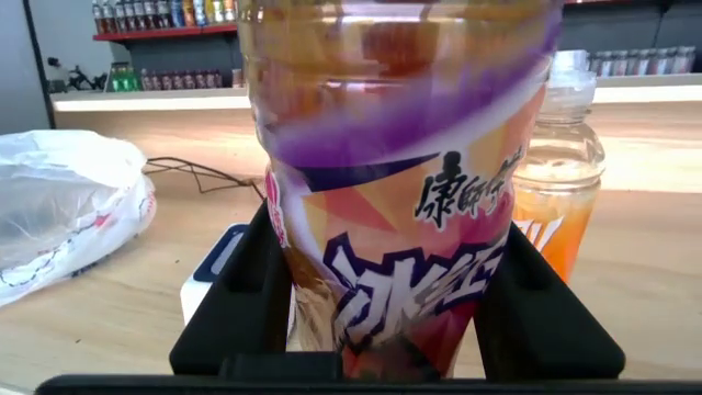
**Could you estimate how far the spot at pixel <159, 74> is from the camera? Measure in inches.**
I'd say 82.4 inches.

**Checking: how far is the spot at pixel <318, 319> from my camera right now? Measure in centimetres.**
About 9.3 centimetres from the camera.

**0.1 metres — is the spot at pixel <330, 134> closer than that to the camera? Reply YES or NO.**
YES

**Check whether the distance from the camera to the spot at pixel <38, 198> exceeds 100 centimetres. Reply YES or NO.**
NO

